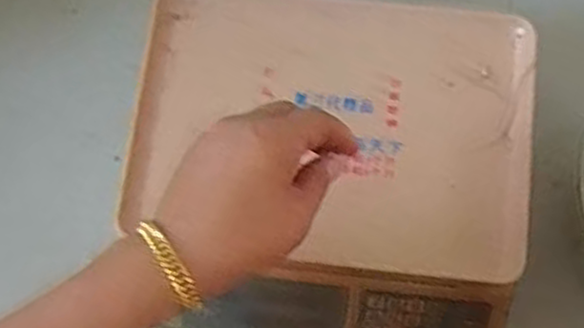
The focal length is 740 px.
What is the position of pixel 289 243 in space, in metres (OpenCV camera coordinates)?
(-0.001, 0.040, 0.377)

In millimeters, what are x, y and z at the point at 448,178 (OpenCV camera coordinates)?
(133, 13, 627)

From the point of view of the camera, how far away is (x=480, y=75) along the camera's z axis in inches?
24.98

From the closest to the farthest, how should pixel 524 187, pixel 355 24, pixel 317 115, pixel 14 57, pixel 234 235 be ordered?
pixel 234 235 < pixel 317 115 < pixel 524 187 < pixel 355 24 < pixel 14 57

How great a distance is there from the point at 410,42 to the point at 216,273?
363 millimetres

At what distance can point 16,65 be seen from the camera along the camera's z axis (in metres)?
0.791

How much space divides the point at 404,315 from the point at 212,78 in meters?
0.264

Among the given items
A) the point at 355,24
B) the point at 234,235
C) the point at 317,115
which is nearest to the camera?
the point at 234,235

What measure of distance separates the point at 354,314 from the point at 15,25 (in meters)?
0.463

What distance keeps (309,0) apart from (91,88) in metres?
0.270

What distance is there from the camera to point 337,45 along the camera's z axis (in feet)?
2.158

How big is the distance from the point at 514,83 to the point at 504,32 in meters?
0.046

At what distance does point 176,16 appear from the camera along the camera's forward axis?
0.657 m

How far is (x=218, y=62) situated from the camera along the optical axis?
651 millimetres

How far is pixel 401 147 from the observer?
625 mm

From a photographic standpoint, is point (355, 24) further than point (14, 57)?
No

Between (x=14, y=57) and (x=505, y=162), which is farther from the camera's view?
(x=14, y=57)

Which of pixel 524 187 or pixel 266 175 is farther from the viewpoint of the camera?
pixel 524 187

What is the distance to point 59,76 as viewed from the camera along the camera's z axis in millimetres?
798

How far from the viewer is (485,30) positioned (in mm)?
642

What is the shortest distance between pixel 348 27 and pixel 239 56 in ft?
0.328

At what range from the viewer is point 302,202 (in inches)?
15.01

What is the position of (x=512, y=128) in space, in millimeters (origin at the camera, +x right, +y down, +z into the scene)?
(185, -30, 618)
